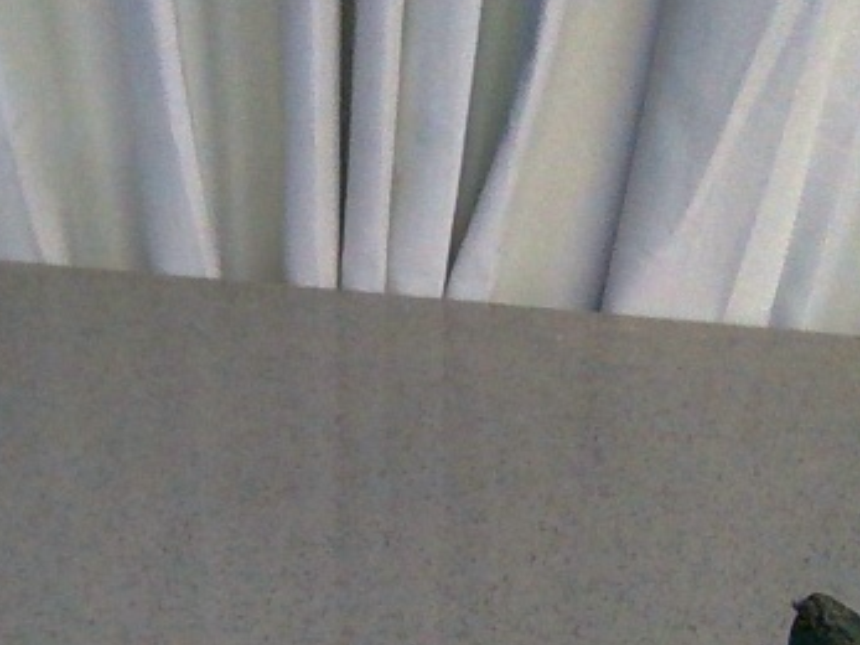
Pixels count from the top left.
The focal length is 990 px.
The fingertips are 228 mm off the table.
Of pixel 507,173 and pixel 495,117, pixel 507,173 is lower.
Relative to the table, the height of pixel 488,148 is 108 mm.
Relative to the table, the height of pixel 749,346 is 0 mm.
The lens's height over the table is 301 mm.
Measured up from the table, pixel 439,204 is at 74 mm.
